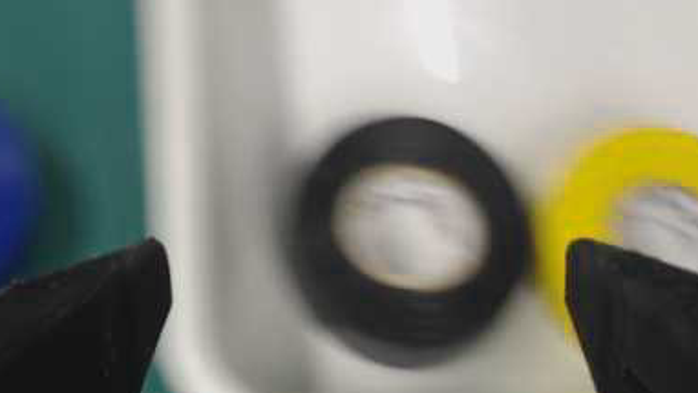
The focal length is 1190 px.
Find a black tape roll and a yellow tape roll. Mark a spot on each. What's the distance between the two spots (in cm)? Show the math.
Black tape roll: pixel (375, 311), depth ≈ 31.7 cm
Yellow tape roll: pixel (638, 159), depth ≈ 35.0 cm
Difference in the image plane ≈ 8.8 cm
Depth difference = 35.0 - 31.7 = 3.3 cm
Straight-line distance = √(difference in the image plane² + depth difference²) = √(8.8² + 3.3²) = 9.4 cm
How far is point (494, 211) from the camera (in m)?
0.335
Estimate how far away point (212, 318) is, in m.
0.288
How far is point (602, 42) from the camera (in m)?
0.393
